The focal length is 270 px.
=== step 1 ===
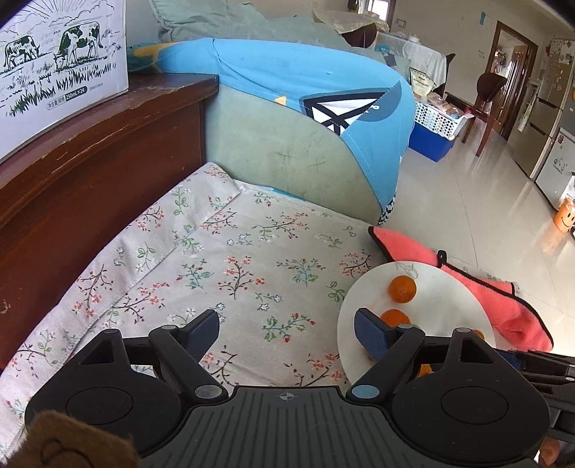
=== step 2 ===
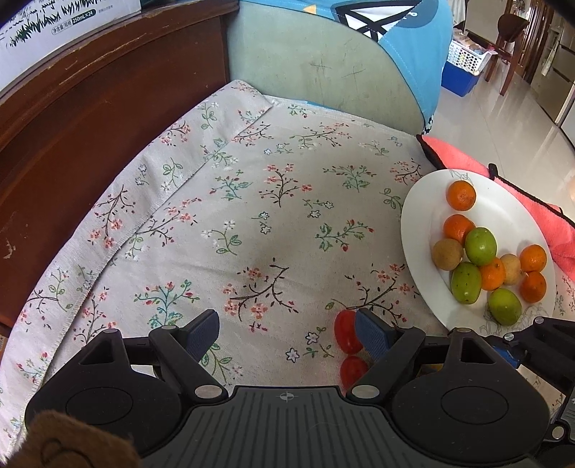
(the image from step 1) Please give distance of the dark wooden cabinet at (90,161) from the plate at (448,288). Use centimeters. 43.2 cm
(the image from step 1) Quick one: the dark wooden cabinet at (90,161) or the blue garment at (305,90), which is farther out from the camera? the blue garment
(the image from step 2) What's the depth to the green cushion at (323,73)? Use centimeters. 31.5 cm
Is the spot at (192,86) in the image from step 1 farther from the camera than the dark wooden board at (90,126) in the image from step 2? yes
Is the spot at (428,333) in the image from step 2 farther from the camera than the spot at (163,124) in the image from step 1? no
